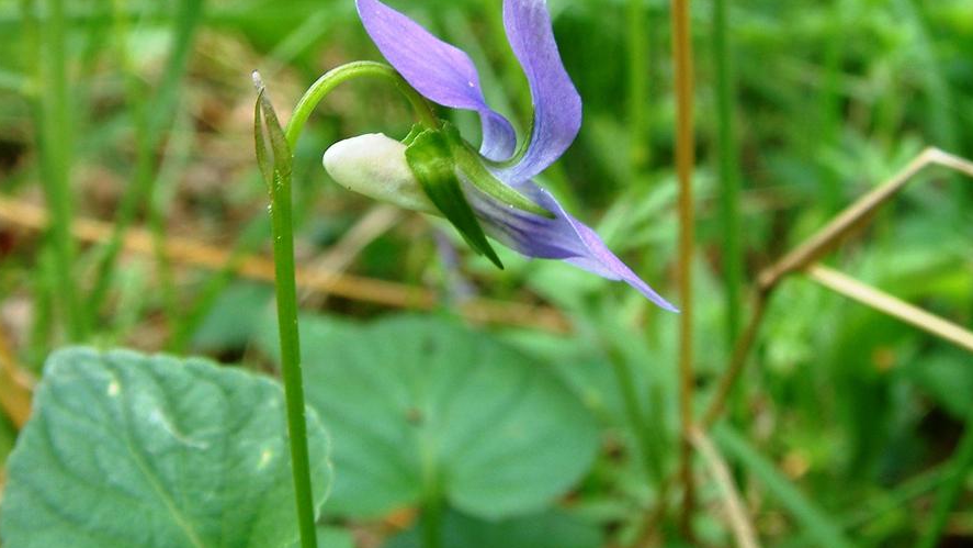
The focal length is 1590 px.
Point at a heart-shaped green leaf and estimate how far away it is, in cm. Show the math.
Pixel: (442, 420)
Endpoints: (307, 381), (592, 459)
Apparent span = √((592 − 307)² + (459 − 381)²) = 295 px
Real span ≈ 2.3 cm
Distance from the camera = focal length × real span / apparent span = 1590 × 2.3 / 295 = 12.4 cm
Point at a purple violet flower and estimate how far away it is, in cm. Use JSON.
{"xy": [499, 138], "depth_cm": 8.7}
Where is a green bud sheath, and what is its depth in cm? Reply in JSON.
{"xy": [445, 187], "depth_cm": 8.4}
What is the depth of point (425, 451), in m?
0.123
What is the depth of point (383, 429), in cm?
12.5
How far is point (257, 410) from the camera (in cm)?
9.4
